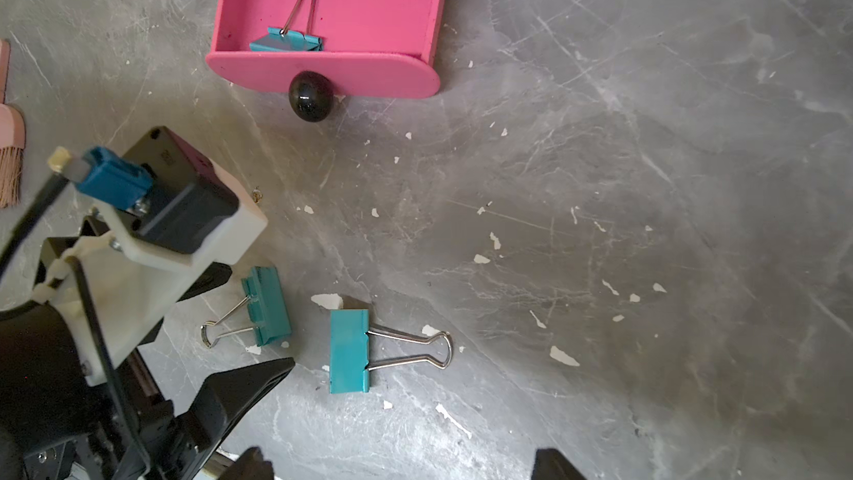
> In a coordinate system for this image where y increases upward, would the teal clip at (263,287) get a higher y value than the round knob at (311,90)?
no
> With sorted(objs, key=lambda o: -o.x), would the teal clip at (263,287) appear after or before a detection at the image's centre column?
after
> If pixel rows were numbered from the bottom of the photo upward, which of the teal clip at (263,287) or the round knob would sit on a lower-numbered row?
the teal clip
